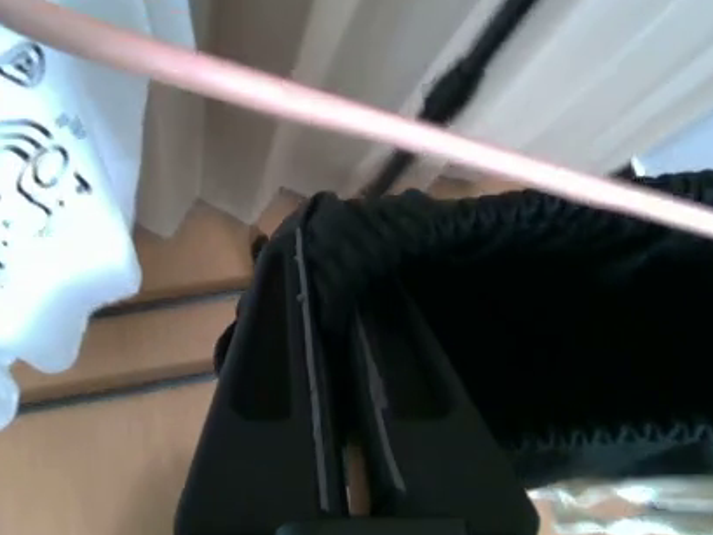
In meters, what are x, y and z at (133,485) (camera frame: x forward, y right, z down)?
(1.031, -0.420, 0.412)

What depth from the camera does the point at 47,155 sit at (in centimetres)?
44.9

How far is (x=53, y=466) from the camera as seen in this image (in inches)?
39.40

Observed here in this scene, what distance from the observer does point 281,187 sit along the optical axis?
113.5 centimetres

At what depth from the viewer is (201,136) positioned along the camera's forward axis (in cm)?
95.0

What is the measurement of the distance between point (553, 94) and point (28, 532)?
1215 mm

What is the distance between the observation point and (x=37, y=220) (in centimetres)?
50.8

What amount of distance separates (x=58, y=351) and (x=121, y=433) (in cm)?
37.7

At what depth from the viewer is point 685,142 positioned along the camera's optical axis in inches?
56.80

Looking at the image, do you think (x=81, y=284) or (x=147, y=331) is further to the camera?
(x=147, y=331)

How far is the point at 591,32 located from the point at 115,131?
705mm

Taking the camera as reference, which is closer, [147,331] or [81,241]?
[81,241]

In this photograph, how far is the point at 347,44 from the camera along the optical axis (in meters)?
0.79

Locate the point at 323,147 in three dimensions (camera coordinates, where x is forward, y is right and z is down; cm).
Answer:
(105.0, -6.3, -22.0)

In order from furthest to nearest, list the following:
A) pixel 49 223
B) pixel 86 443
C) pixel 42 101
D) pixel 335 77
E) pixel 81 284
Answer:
pixel 86 443, pixel 335 77, pixel 81 284, pixel 49 223, pixel 42 101

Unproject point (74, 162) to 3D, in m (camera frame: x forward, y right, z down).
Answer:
(0.486, -0.253, -0.095)

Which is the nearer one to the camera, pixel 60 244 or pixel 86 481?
pixel 60 244

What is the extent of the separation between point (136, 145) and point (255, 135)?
27.5 centimetres

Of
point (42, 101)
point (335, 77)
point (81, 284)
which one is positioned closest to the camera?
point (42, 101)

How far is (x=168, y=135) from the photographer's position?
828 millimetres

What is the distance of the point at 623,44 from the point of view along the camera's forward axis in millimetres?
947

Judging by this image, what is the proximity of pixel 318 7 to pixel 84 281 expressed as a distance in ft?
1.43

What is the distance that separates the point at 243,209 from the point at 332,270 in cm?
105.4
